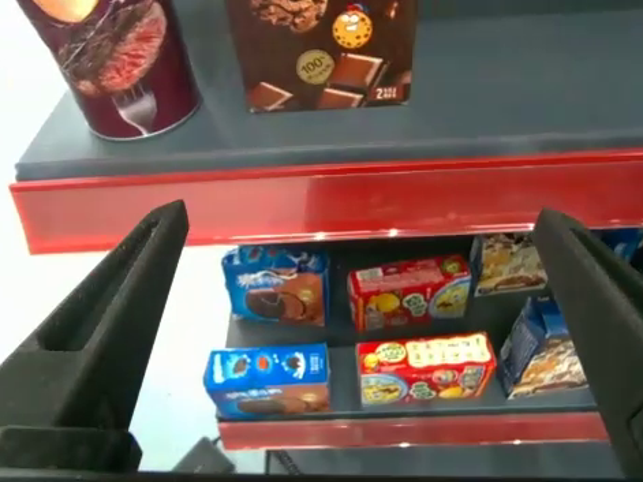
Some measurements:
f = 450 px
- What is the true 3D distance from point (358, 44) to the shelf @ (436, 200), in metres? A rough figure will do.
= 0.09
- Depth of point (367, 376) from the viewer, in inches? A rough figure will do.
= 19
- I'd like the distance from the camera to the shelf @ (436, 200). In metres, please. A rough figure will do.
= 0.23
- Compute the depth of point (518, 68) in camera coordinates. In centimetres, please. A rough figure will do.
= 27
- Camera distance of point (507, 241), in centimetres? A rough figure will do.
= 54
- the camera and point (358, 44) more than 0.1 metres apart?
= Yes.
